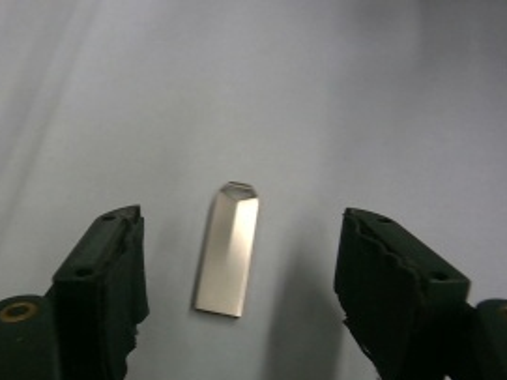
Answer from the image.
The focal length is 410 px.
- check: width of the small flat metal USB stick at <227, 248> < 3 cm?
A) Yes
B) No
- A) Yes
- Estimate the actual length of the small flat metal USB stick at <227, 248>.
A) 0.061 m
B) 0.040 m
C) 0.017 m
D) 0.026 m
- B) 0.040 m
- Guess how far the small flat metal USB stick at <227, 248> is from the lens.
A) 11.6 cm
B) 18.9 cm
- A) 11.6 cm
